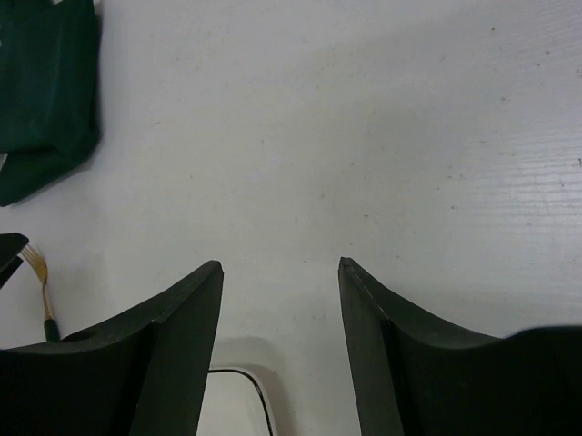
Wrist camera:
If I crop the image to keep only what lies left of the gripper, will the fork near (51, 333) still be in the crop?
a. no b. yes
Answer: b.
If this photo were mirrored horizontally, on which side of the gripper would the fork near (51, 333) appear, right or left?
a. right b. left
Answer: a.
